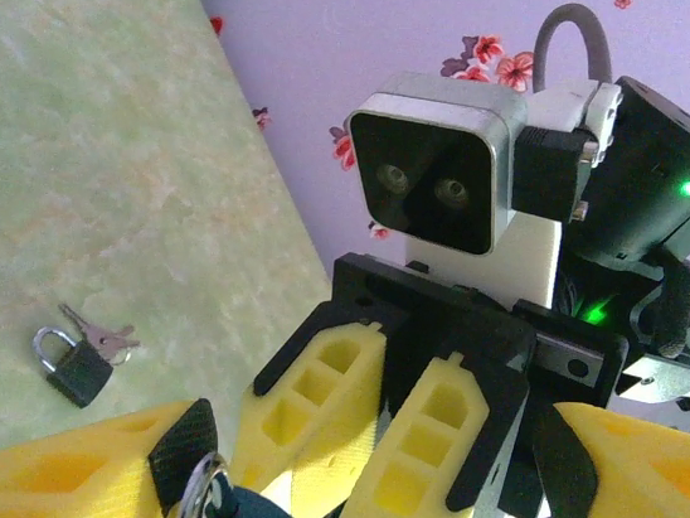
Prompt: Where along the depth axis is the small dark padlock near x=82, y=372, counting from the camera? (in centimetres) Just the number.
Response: 30.0

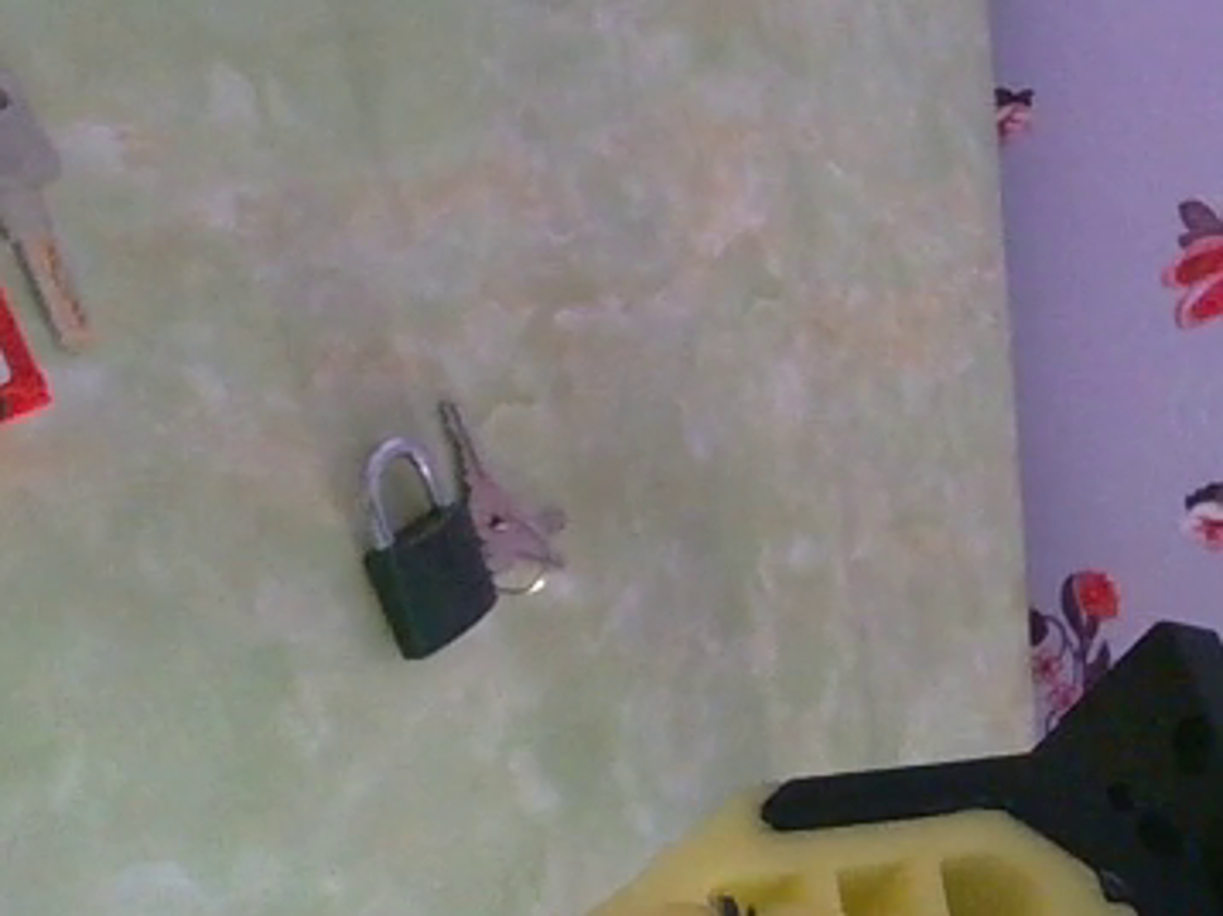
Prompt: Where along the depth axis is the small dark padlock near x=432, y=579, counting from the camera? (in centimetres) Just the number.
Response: 32.7

